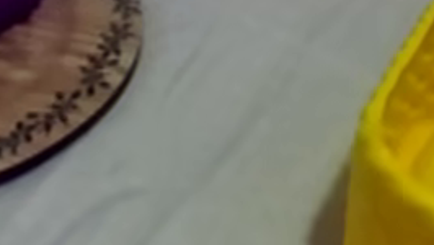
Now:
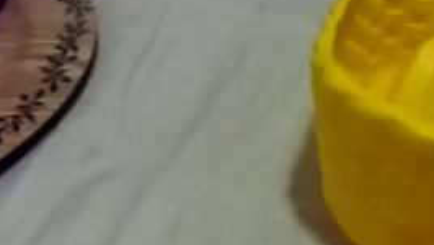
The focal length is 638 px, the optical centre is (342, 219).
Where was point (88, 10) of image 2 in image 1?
[136, 12]
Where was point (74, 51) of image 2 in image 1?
[116, 54]
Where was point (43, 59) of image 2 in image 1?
[83, 58]
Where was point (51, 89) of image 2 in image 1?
[88, 91]
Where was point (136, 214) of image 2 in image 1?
[156, 239]
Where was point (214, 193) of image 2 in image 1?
[236, 229]
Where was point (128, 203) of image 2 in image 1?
[149, 225]
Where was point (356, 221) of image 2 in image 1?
out of view
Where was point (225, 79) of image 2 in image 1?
[263, 109]
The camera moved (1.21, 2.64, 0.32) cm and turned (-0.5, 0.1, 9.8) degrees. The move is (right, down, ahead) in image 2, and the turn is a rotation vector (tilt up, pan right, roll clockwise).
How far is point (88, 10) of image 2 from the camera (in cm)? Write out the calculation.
Same point in image 1: (136, 12)
Lens distortion: too large to triangulate
Depth by eye ~ 40.4 cm
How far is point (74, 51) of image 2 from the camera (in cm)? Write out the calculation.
Same point in image 1: (116, 54)
Lens distortion: too large to triangulate
Depth by eye ~ 37.6 cm
